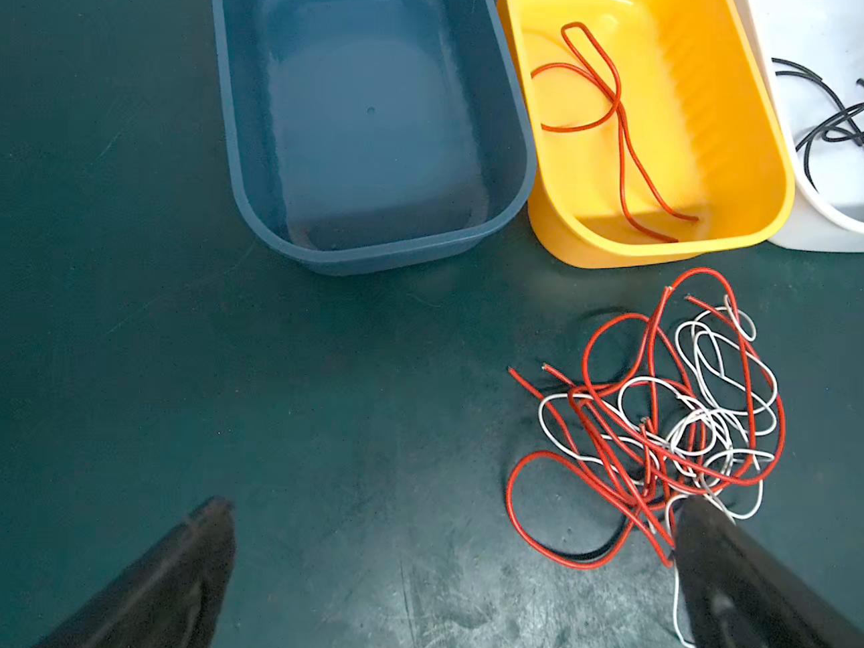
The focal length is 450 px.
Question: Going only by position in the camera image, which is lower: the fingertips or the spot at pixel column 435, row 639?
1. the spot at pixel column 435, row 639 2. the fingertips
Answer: 1

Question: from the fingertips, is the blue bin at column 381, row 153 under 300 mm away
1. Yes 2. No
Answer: 1

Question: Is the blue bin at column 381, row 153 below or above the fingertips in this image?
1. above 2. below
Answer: 1

